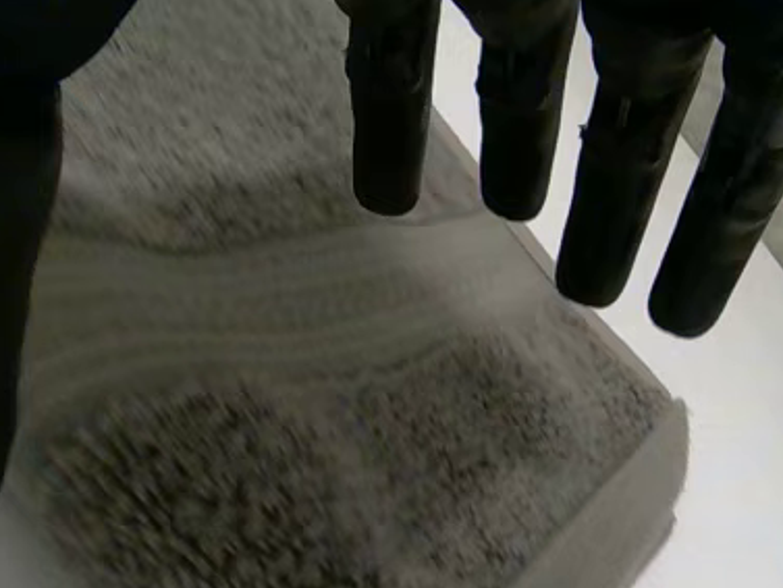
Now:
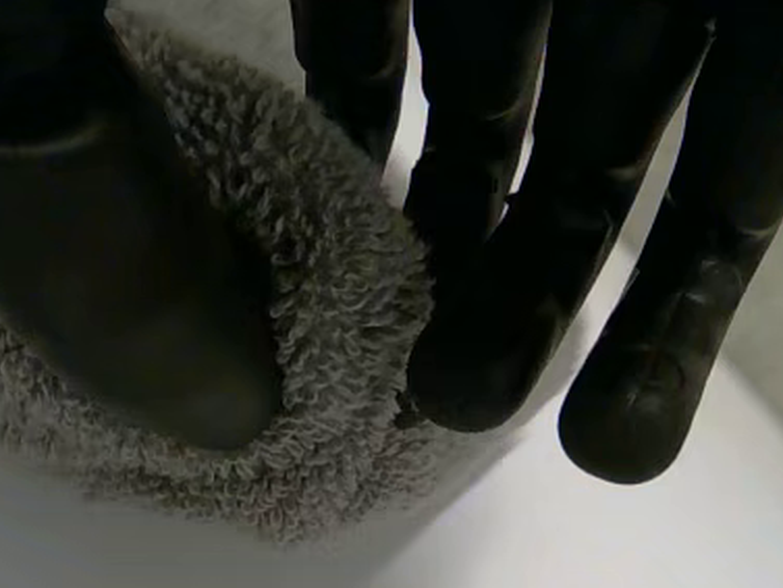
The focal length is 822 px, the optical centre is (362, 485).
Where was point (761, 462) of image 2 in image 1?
out of view
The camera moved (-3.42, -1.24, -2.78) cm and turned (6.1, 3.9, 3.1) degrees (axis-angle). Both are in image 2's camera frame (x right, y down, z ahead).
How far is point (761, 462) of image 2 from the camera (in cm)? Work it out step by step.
Match in image 1: out of view, so can't triangulate
Estimated depth ~ 50.9 cm
